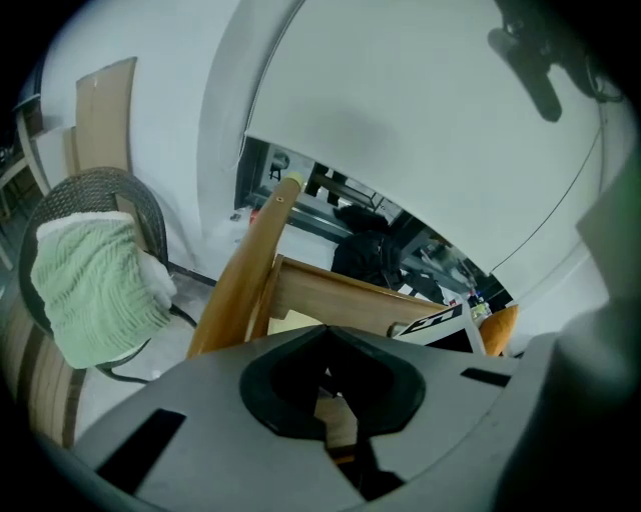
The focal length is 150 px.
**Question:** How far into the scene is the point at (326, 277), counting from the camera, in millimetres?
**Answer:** 265 mm

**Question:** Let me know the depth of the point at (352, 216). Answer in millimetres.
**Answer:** 915 mm

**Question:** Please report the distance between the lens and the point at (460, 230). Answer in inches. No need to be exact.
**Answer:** 23 in

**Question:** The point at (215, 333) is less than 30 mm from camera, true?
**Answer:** no

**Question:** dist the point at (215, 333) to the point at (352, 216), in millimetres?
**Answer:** 915 mm

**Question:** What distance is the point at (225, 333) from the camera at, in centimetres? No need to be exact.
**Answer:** 9 cm

